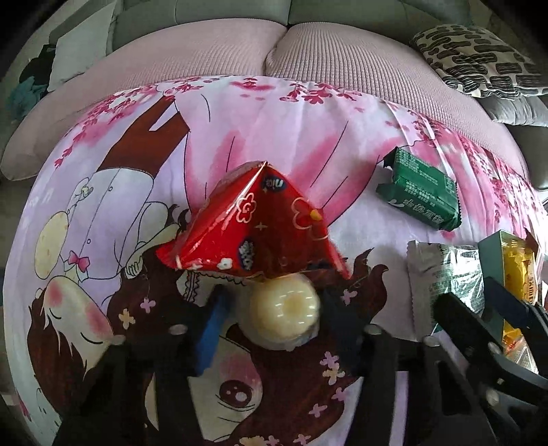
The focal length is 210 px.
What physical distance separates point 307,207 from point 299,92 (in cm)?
17.7

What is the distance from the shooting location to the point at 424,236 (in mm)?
131

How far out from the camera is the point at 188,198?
130 millimetres

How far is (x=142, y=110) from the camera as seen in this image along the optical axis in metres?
0.169

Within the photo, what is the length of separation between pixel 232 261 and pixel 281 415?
9.7 cm

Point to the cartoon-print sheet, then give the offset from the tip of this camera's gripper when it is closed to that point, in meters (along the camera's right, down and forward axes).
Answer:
(137, 191), offset (-0.098, -0.067, -0.003)

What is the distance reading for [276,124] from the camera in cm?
16.1

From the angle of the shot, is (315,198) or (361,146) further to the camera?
(361,146)

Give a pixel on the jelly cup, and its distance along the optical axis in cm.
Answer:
[284,311], 8.7 cm

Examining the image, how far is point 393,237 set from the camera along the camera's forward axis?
5.12 inches

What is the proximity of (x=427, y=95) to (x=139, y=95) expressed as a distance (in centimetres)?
43.7

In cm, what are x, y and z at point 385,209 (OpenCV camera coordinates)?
(8.3, -1.9, 13.8)

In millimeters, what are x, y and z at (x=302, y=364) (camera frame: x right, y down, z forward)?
(17, 72, 103)

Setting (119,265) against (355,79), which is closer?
(119,265)

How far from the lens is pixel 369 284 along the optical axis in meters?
0.119

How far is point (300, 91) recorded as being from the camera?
188 millimetres

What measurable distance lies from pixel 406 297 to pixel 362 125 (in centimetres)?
15.6

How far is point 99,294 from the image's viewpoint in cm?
10.4

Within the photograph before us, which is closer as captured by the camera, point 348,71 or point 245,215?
point 245,215
